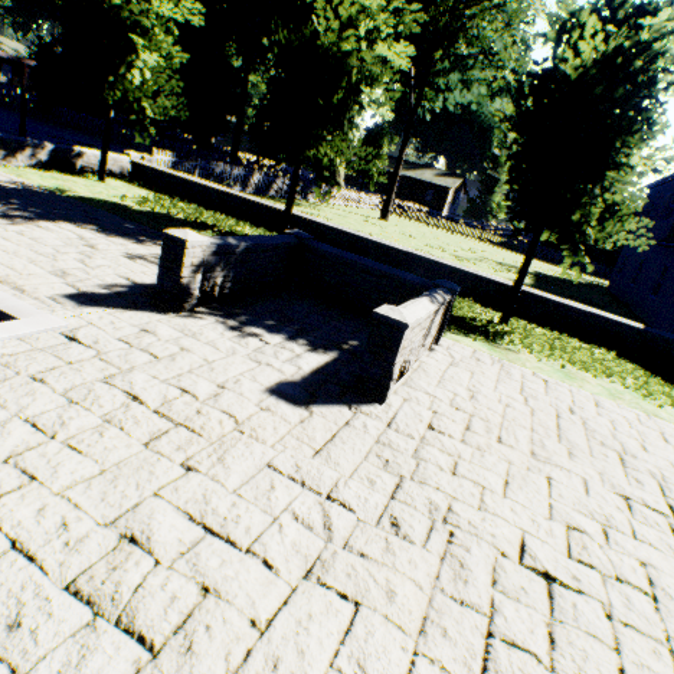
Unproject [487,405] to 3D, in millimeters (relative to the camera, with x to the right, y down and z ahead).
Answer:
(2081, 925, 6266)

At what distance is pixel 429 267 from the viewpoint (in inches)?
530

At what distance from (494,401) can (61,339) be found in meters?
5.41

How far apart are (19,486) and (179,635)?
4.92 ft

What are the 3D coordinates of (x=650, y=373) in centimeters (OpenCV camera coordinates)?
(728, 83, 1032)

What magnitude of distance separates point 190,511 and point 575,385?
23.7ft

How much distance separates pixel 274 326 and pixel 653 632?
5.43 m

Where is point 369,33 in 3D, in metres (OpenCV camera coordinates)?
(0.80, -7.28, 10.67)

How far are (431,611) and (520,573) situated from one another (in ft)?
3.01

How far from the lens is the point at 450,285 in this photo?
795 centimetres

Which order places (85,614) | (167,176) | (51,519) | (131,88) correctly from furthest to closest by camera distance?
(167,176) > (131,88) > (51,519) > (85,614)

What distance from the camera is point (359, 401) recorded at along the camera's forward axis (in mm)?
5427

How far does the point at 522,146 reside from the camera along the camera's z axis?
391 inches

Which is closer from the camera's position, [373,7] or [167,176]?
[373,7]

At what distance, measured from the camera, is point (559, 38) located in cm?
776

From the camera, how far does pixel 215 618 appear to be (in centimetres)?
261

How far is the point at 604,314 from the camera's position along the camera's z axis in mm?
11835

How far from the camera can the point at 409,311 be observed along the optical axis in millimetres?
5758

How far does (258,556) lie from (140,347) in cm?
309

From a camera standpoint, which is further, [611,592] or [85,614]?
[611,592]

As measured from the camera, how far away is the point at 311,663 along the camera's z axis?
251 centimetres

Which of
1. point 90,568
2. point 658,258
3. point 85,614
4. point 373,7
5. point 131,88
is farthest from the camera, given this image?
point 658,258

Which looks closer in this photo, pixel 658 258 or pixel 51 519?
pixel 51 519
